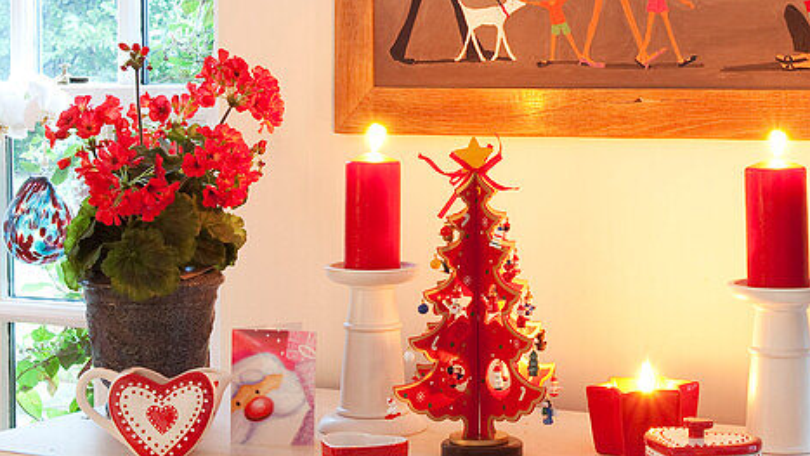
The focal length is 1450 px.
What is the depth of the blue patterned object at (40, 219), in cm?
202.9
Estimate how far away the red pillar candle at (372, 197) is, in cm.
163.2
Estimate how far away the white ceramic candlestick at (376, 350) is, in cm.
165.0
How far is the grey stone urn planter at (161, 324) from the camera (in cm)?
166.0
